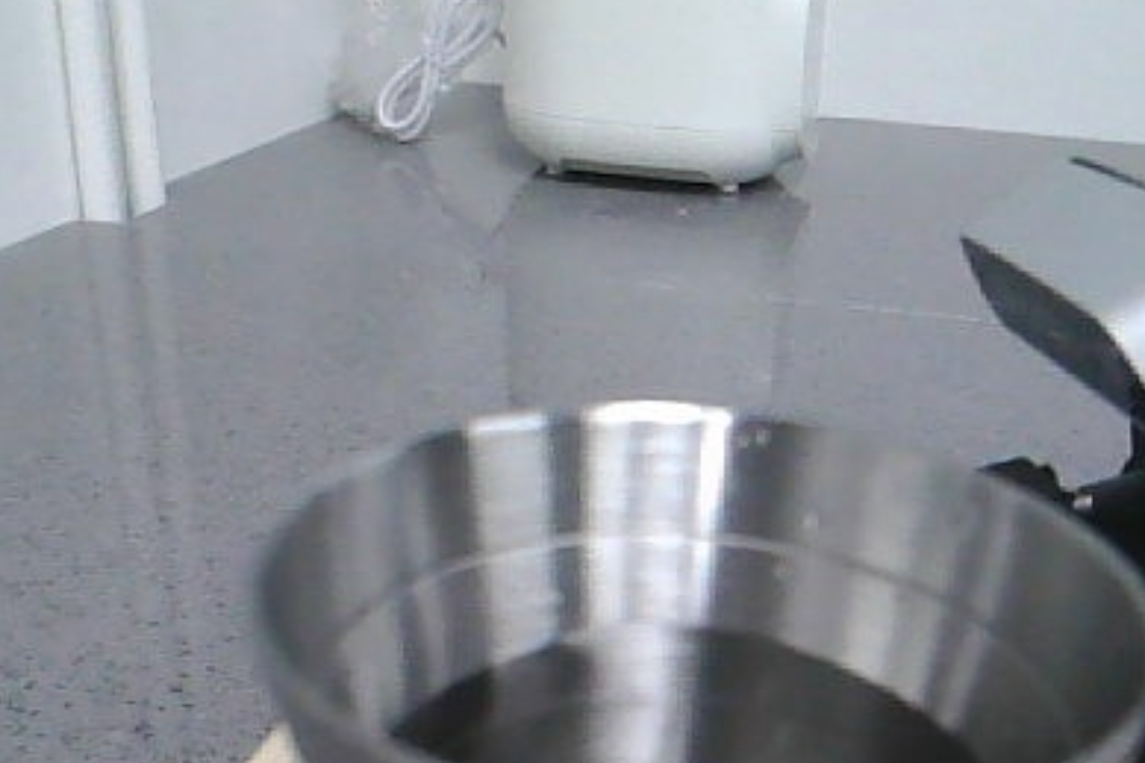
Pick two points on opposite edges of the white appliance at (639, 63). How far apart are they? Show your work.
Real span ≈ 19.7 cm
Edge pixels: (507, 63), (807, 63)
Apparent span = 807 - 507 = 300 px
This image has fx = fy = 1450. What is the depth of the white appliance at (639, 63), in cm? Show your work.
Distance = focal length × real span / apparent span = 1450 × 19.7 / 300 = 95.2 cm
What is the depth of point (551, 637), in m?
0.101
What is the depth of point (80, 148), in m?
0.793
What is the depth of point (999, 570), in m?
0.095
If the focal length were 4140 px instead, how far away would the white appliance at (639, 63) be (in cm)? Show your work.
Distance = focal length × real span / apparent span = 4140 × 19.7 / 300 = 271.9 cm
